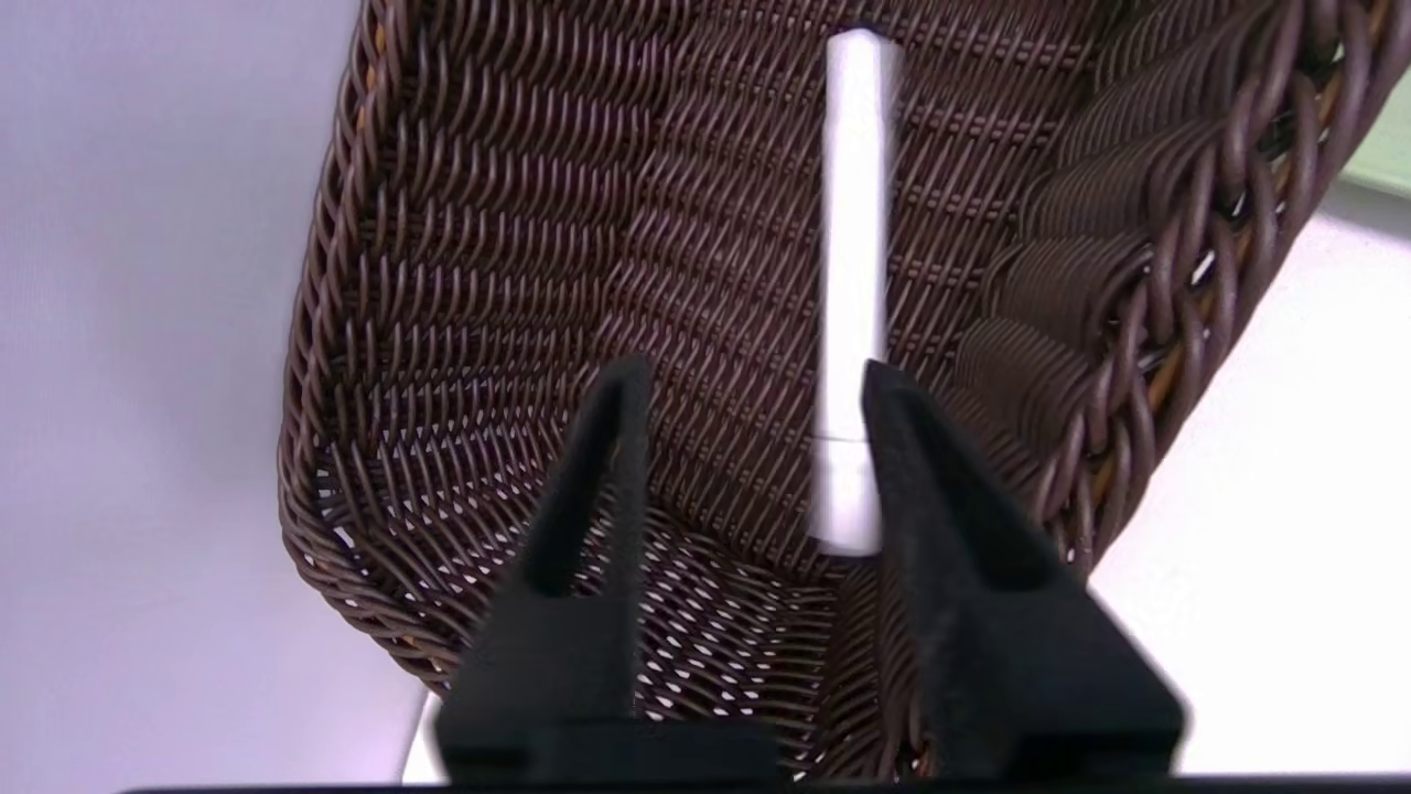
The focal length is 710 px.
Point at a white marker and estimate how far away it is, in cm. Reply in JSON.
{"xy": [853, 298], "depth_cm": 21.8}
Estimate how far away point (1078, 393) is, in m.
0.12
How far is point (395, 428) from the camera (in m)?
0.23
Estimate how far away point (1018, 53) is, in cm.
19.6
